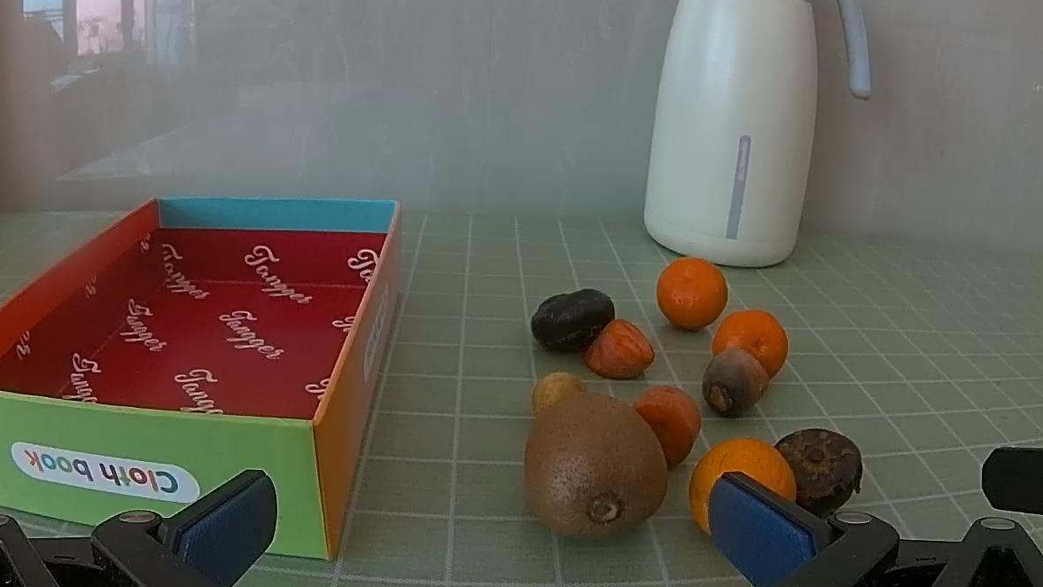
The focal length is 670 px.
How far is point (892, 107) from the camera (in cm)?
55.7
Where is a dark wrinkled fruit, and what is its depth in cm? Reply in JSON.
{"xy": [566, 323], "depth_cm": 34.4}
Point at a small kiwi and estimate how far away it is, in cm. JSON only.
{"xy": [595, 471], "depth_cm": 21.2}
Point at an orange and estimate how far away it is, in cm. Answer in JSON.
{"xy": [689, 286], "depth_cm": 37.5}
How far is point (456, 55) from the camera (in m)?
0.551
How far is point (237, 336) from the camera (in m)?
0.351
